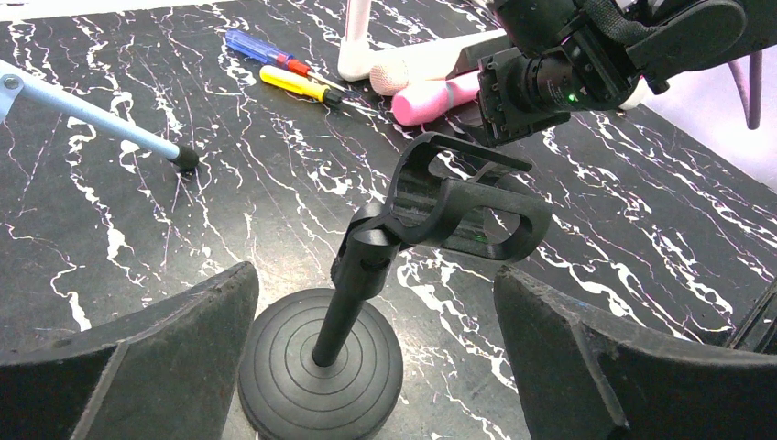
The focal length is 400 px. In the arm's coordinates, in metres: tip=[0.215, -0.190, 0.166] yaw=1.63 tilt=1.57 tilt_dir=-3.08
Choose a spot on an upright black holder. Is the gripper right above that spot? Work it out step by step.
Upright black holder: pixel (321, 376)
Spot straight below the gripper: (374, 272)
Offset right in the picture ≈ -0.008 m
Offset up in the picture ≈ 0.011 m, ignoring height (the point only appears below the landing spot because of the viewpoint)
Picture right, in the arm's axes = (cos(yaw), sin(yaw)) = (cos(1.63), sin(1.63)) = (-0.059, 0.998)
Picture up, in the arm's axes = (-sin(yaw), cos(yaw)) = (-0.998, -0.059)
Move = offset right × picture right + offset up × picture up = -0.008 × (-0.059, 0.998) + 0.011 × (-0.998, -0.059) = (-0.011, -0.009) m
New position = tip + move = (0.215, -0.190) + (-0.011, -0.009) = (0.204, -0.199) m
Length of the move = √((-0.011)² + (-0.009)²) = 0.014 m
Lined up (within 0.02 m)? 0.014 < 0.02, so yes
